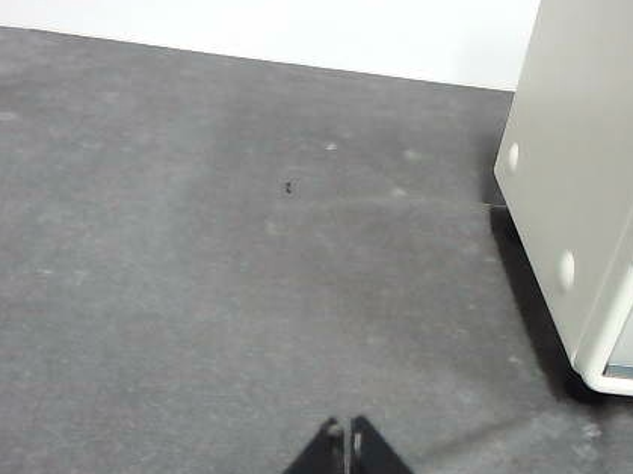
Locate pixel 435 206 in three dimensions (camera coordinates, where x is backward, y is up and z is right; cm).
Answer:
(-46.1, 2.1, 8.1)

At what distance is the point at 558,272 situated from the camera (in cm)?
30.9

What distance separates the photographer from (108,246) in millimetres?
377

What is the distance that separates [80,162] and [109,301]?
6.17 inches

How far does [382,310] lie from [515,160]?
0.409 feet

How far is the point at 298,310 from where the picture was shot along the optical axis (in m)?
0.346

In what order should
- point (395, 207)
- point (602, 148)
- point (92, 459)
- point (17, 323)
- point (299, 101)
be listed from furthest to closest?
point (299, 101) > point (395, 207) > point (17, 323) > point (602, 148) > point (92, 459)

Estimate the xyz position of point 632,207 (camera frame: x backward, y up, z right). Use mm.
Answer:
(-247, 11, 115)

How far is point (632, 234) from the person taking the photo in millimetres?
246

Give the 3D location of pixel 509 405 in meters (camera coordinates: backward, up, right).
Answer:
(-0.300, -0.075, 0.086)

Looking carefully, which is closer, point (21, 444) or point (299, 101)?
point (21, 444)

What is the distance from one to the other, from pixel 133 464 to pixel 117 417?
2.6cm

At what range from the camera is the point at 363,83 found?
670 mm

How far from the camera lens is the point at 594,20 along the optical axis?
0.996ft

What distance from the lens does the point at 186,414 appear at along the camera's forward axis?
0.277 metres

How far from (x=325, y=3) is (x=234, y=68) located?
0.347 ft

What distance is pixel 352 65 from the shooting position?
69.5 centimetres

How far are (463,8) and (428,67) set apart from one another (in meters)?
0.063

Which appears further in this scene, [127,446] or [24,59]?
[24,59]

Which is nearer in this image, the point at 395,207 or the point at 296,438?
the point at 296,438

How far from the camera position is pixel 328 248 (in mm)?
400

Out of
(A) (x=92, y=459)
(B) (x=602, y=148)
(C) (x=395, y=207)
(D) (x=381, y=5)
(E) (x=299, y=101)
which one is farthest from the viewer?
(D) (x=381, y=5)

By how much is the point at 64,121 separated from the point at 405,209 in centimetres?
25.7
